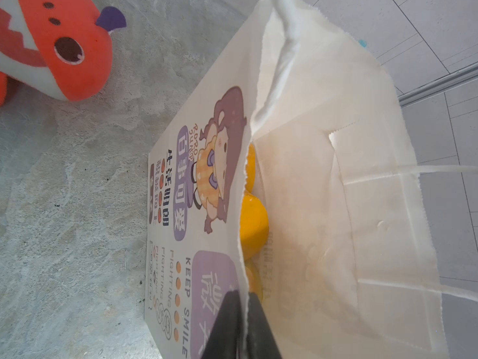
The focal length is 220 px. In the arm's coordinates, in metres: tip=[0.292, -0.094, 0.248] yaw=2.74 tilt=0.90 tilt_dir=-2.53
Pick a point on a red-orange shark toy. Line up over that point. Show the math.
Red-orange shark toy: at (21, 37)
Going straight down, the gripper lands at: (200, 280)
Error right in the image ≈ -0.130 m
Error up in the image ≈ 0.184 m
Image right, in the arm's axes = (cos(yaw), sin(yaw)) = (cos(2.74), sin(2.74)) = (-0.920, 0.391)
Image up, in the arm's axes = (-sin(yaw), cos(yaw)) = (-0.391, -0.920)
Move = error right * image right + error up * image up = -0.130 * (-0.920, 0.391) + 0.184 * (-0.391, -0.920) = (0.048, -0.220) m
New position = tip + move = (0.292, -0.094) + (0.048, -0.220) = (0.340, -0.314) m
Length of the move = sqrt(0.048^2 + (-0.220)^2) = 0.225 m
Lined up before the move (within 0.02 m)? 0.225 >= 0.02, so no
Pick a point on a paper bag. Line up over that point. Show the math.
Paper bag: at (325, 138)
Going straight down, the gripper lands at: (200, 280)
Error right in the image ≈ 0.128 m
Error up in the image ≈ 0.111 m
Image right, in the arm's axes = (cos(yaw), sin(yaw)) = (cos(2.74), sin(2.74)) = (-0.920, 0.391)
Image up, in the arm's axes = (-sin(yaw), cos(yaw)) = (-0.391, -0.920)
Move = error right * image right + error up * image up = 0.128 * (-0.920, 0.391) + 0.111 * (-0.391, -0.920) = (-0.161, -0.052) m
New position = tip + move = (0.292, -0.094) + (-0.161, -0.052) = (0.131, -0.146) m
Length of the move = sqrt((-0.161)^2 + (-0.052)^2) = 0.169 m
Lined up before the move (within 0.02 m)? 0.169 >= 0.02, so no
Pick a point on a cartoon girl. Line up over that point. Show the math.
Cartoon girl: at (221, 158)
Going straight down, the gripper lands at: (200, 280)
Error right in the image ≈ -0.008 m (measured in the arm's xy plane; from this camera angle, the point appears right of the landing spot)
Error up in the image ≈ 0.059 m
Image right, in the arm's axes = (cos(yaw), sin(yaw)) = (cos(2.74), sin(2.74)) = (-0.920, 0.391)
Image up, in the arm's axes = (-sin(yaw), cos(yaw)) = (-0.391, -0.920)
Move = error right * image right + error up * image up = -0.008 * (-0.920, 0.391) + 0.059 * (-0.391, -0.920) = (-0.016, -0.057) m
New position = tip + move = (0.292, -0.094) + (-0.016, -0.057) = (0.276, -0.151) m
Length of the move = sqrt((-0.016)^2 + (-0.057)^2) = 0.059 m
Lined up before the move (within 0.02 m)? 0.059 >= 0.02, so no
